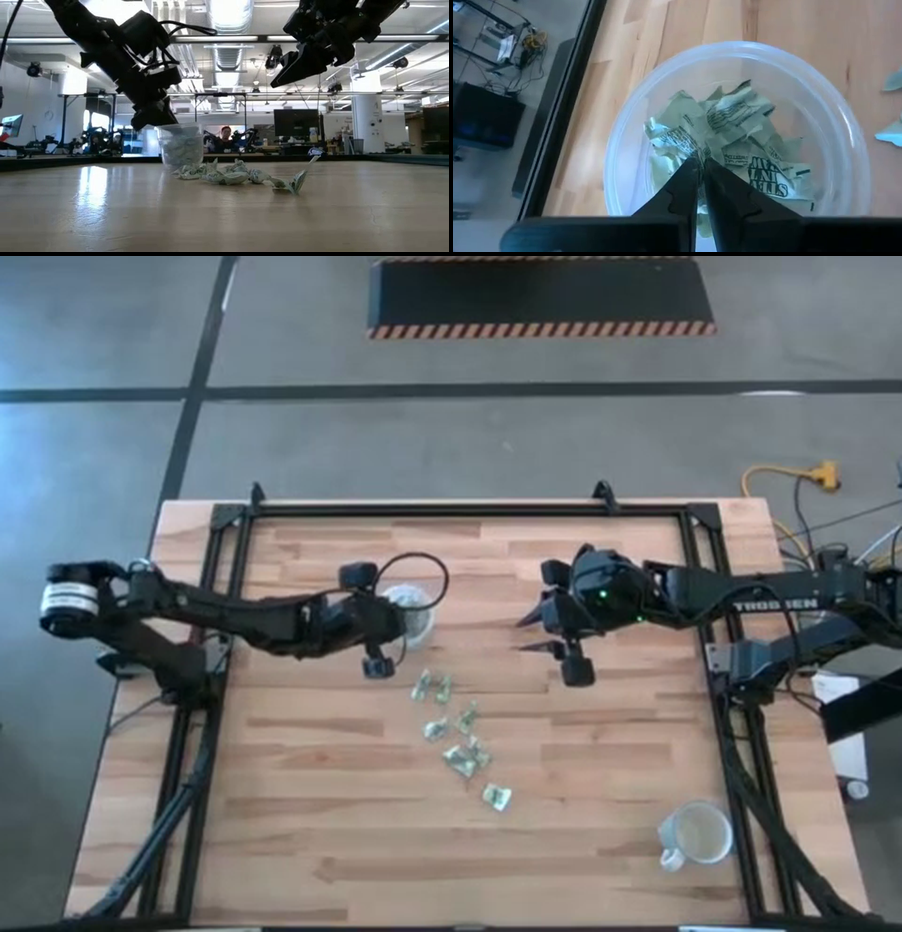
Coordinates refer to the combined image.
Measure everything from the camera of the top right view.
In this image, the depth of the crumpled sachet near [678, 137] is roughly 4.2 inches.
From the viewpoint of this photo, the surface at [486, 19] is 111.4 inches away.
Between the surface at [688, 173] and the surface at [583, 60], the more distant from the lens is the surface at [583, 60].
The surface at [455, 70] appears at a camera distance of 114.0 inches.
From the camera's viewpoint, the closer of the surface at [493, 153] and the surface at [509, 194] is the surface at [509, 194].
